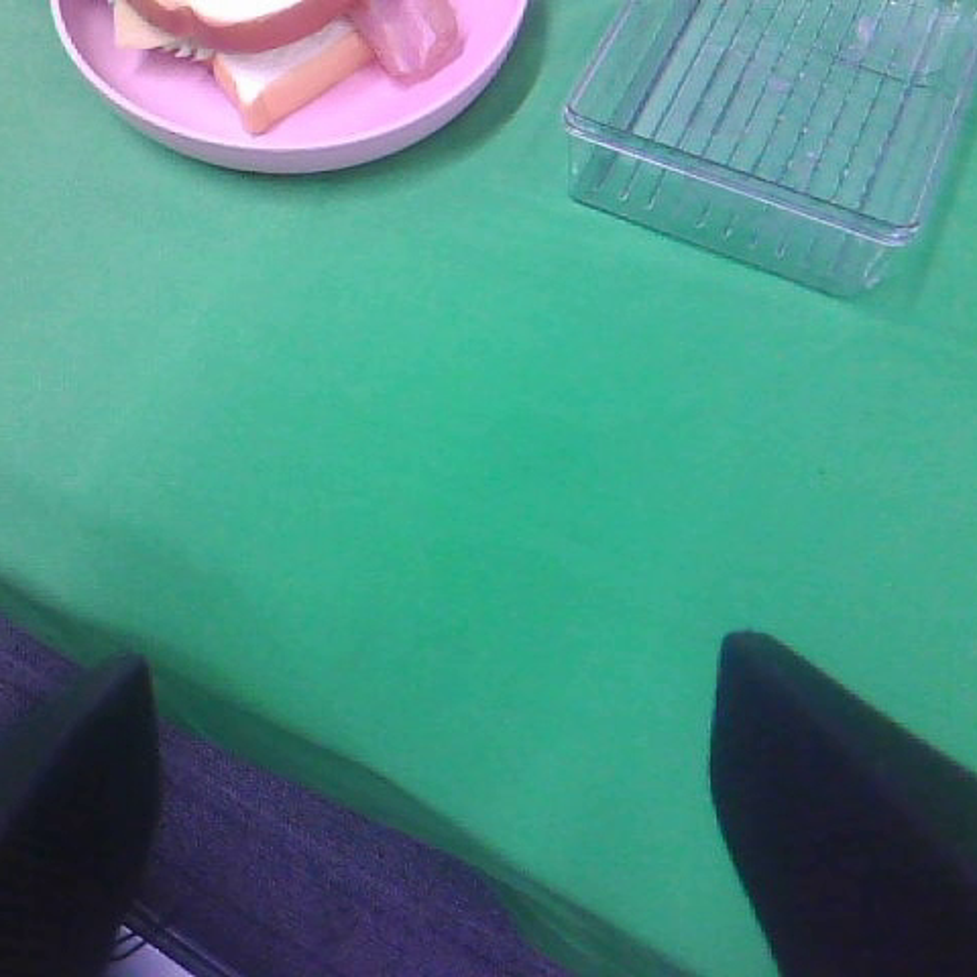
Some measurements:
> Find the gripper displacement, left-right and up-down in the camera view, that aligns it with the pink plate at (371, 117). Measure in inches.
Left by 0.5 inches and up by 2.0 inches.
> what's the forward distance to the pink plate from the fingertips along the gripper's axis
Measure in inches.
Approx. 13.8 inches.
